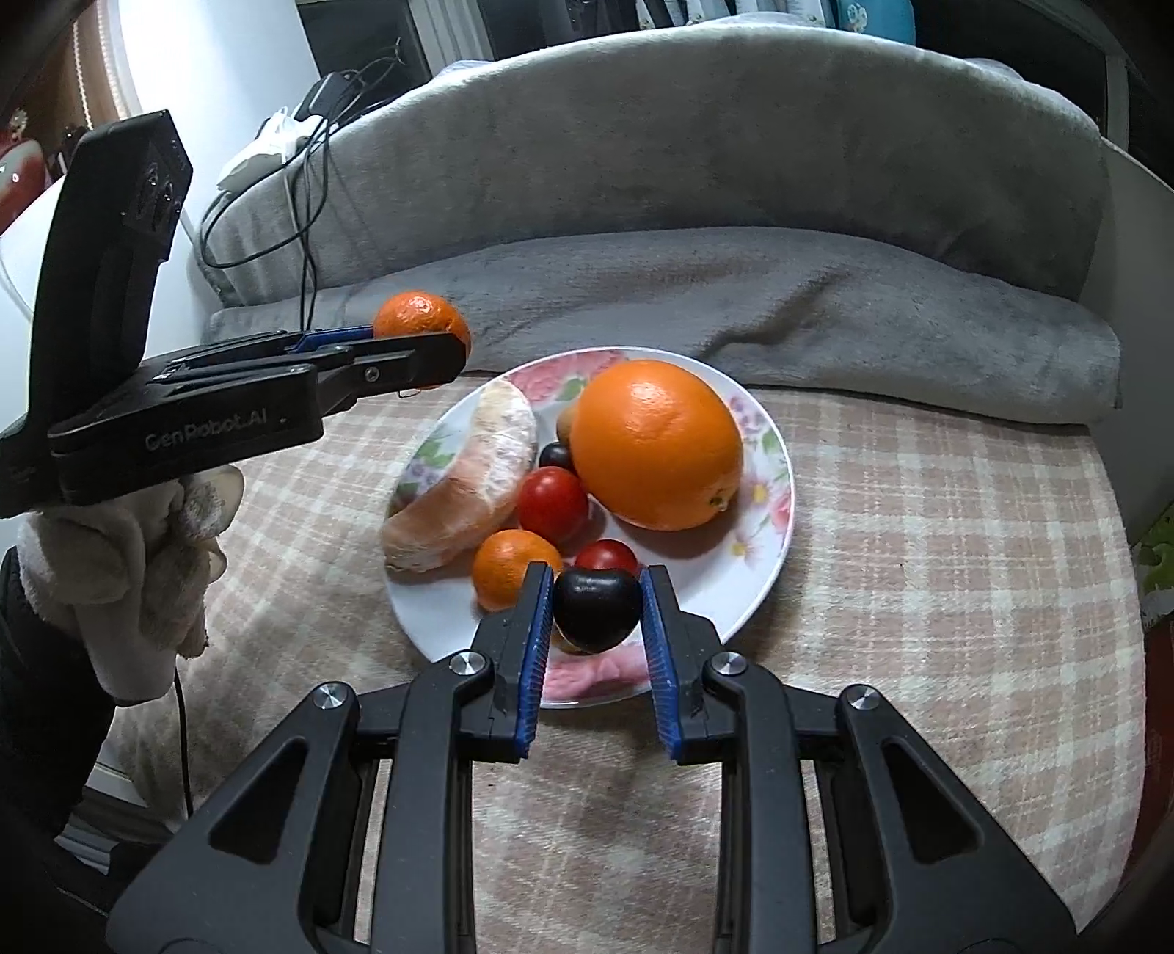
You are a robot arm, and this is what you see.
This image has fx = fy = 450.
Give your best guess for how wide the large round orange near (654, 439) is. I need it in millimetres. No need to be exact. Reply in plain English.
That'd be about 65 mm.
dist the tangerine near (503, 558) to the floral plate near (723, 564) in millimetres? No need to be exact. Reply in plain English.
82 mm or so.
